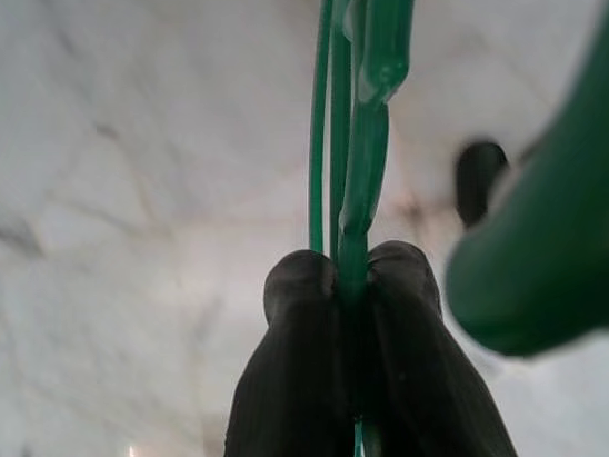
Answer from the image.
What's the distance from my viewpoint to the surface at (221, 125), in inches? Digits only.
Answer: 23.8
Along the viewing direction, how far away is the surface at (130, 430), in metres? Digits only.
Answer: 0.782
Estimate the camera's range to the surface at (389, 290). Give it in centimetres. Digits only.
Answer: 7.5
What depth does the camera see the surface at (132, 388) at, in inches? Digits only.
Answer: 29.9
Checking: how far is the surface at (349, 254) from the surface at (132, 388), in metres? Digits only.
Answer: 0.790
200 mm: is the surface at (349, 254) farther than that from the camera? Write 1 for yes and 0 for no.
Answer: 0
